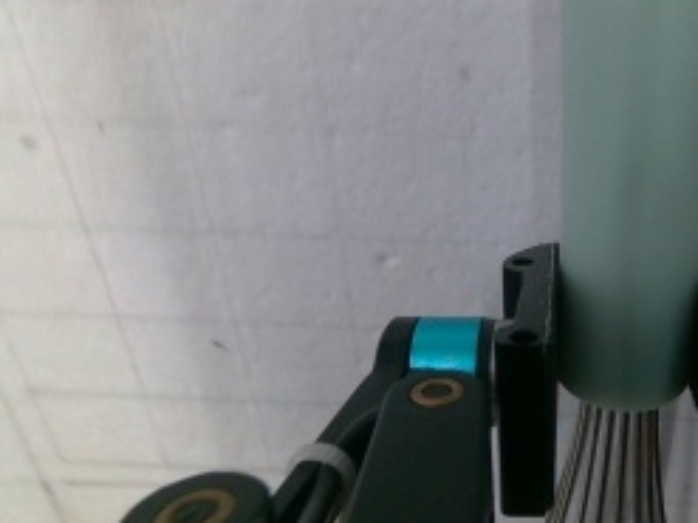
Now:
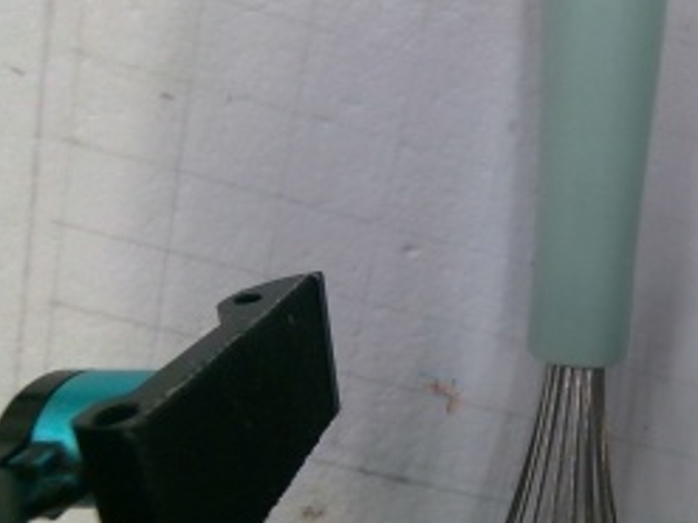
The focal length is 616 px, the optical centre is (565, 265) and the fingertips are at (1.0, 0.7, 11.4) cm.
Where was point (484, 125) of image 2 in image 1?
[428, 81]
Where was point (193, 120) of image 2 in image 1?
[72, 163]
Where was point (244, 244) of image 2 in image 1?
[195, 293]
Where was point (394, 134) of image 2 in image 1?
[315, 122]
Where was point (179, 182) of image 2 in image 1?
[93, 239]
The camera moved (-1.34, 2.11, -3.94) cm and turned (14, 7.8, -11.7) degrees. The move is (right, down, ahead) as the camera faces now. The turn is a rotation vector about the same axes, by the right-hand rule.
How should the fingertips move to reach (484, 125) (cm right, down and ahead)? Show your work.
In image 1: (428, 81)
Lens distortion: small
With the camera's turn undone = (428, 81) rotated by (-14, -7.8, 11.7) degrees = (371, 200)
Parallax in x = 371 - 484 = -113 px
Pixels from centre = 371 - 565 = -194 px
Depth = (focal length · move right - pixels from centre · move ahead) / parallax = (616 · (-1.34) - (-194) · (-3.94)) / (-113) = (-825.44 - 764.36) / (-113) = -1589.8 / (-113) = 14.1 cm
Right of the camera = (x - centre x) · depth / focal length = (484 - 565) · 14.1 / 616 = -1.9 cm
Down from the camera = (y - centre y) · depth / focal length = (125 - 265) · 14.1 / 616 = -3.2 cm
From the fingertips = (right, down, depth) - fingertips = (-1.9, -3.2, 14.1) - (1.0, 0.7, 11.4) = (-2.9, -3.9, 2.7) cm
Would closing now pinch that exact spot? no
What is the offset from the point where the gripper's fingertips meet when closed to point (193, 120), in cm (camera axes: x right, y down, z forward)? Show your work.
In image 1: (72, 163)
Lens distortion: small
With the camera's turn undone = (72, 163) rotated by (-14, -7.8, 11.7) degrees = (-43, 194)
Parallax in x = -43 - 193 = -236 px
Pixels from centre = -43 - 565 = -608 px
Depth = (focal length · move right - pixels from centre · move ahead) / parallax = (616 · (-1.34) - (-608) · (-3.94)) / (-236) = (-825.44 - 2395.52) / (-236) = -3220.96 / (-236) = 13.6 cm
Right of the camera = (x - centre x) · depth / focal length = (193 - 565) · 13.6 / 616 = -8.2 cm
Down from the camera = (y - centre y) · depth / focal length = (120 - 265) · 13.6 / 616 = -3.2 cm
From the fingertips = (right, down, depth) - fingertips = (-8.2, -3.2, 13.6) - (1.0, 0.7, 11.4) = (-9.2, -3.9, 2.2) cm
Would closing now pinch that exact spot? no
